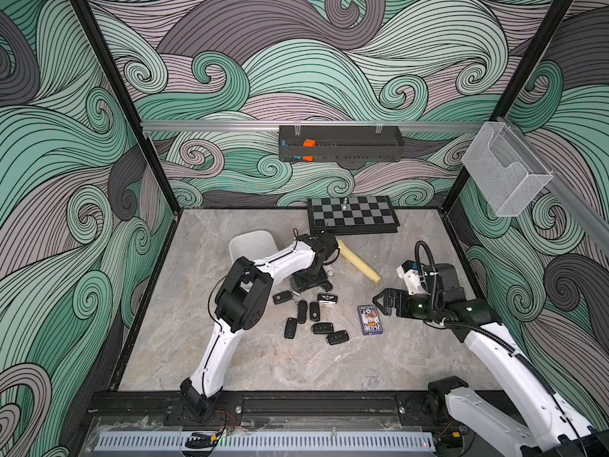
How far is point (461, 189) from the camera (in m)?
1.16
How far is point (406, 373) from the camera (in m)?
0.81
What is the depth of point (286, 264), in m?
0.64
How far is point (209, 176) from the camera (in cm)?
115.6
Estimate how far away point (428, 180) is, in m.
1.18
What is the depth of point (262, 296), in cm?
56.0
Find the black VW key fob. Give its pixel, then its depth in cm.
(286, 296), 95.9 cm
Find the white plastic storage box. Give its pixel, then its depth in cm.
(260, 244), 108.0 cm
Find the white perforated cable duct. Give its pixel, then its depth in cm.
(327, 441), 70.7 cm
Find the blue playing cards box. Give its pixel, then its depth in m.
(368, 314), 0.903 m
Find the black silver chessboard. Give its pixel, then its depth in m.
(335, 215), 1.165 m
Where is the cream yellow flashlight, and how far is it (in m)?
(344, 249), 1.057 m
